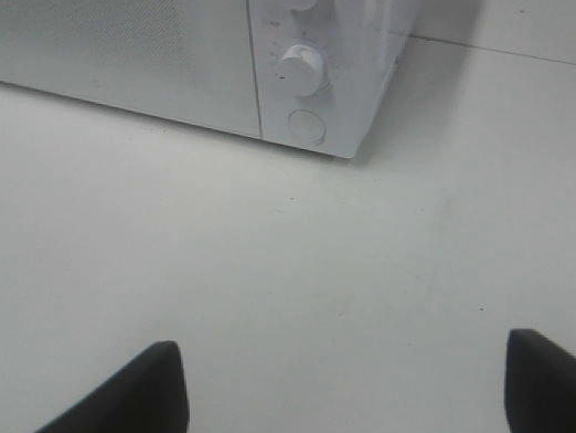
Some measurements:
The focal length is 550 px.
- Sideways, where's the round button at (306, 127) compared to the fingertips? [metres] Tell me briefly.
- Just about 0.020 m left.
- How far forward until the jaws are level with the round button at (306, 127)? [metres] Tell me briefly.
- 0.394 m forward.
